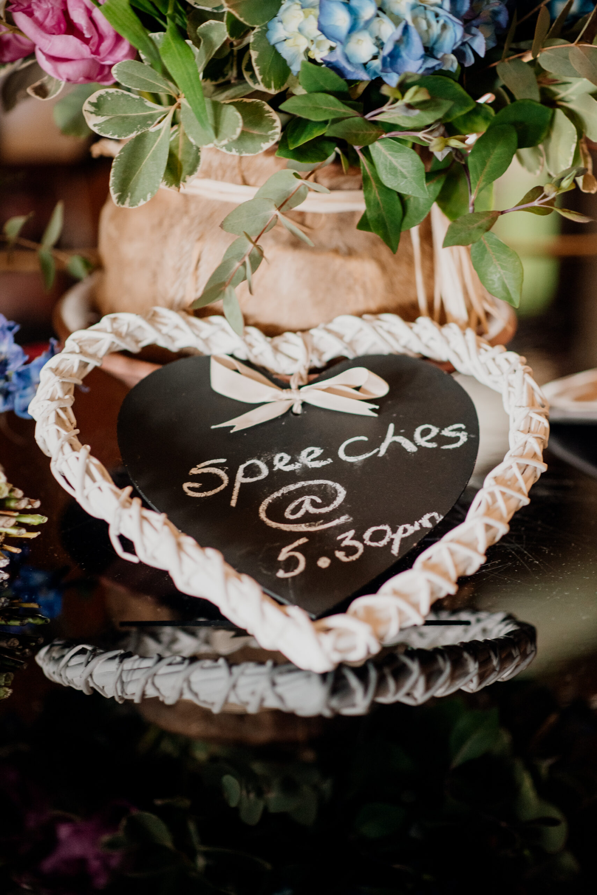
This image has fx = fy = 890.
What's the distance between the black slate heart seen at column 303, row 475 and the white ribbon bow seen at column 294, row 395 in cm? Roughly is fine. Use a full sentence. Taking depth into account, the black slate heart seen at column 303, row 475 and the white ribbon bow seen at column 294, row 395 are 4 cm apart.
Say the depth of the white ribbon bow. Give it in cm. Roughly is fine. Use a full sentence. The white ribbon bow sits 38 cm from the camera.
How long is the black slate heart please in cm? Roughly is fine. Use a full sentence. Lengthwise, the black slate heart comes in at around 13 cm.
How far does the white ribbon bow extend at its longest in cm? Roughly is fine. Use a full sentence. Lengthwise, the white ribbon bow comes in at around 7 cm.
